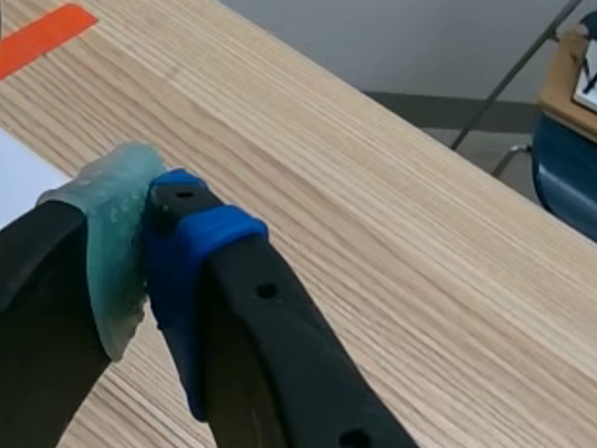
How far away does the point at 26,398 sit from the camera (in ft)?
0.303

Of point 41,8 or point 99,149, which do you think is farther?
point 41,8

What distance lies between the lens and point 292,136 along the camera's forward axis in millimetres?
362

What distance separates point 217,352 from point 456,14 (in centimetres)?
122.9

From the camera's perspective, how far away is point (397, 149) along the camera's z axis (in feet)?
1.239

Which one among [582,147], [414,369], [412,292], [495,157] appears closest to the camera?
[414,369]

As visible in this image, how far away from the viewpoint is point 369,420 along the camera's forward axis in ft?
0.234

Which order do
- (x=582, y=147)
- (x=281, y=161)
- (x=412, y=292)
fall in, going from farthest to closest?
1. (x=582, y=147)
2. (x=281, y=161)
3. (x=412, y=292)

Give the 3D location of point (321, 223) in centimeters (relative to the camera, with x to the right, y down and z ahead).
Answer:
(1.0, -0.1, 33.4)

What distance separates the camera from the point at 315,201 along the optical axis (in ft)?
1.117

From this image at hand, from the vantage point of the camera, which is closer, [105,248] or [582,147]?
[105,248]

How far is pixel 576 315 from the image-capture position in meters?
0.345

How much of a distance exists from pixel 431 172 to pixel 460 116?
105.9 cm

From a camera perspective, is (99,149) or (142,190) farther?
(99,149)

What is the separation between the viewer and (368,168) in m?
0.364

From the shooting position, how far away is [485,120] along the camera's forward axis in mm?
1377

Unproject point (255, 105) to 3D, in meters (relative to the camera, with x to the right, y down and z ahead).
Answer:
(-0.021, -0.058, 0.368)

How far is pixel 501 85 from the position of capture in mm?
1282

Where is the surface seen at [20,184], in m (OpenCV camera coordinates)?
(-0.090, -0.013, 0.238)

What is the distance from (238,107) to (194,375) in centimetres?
26.8

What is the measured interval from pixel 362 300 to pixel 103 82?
6.17 inches
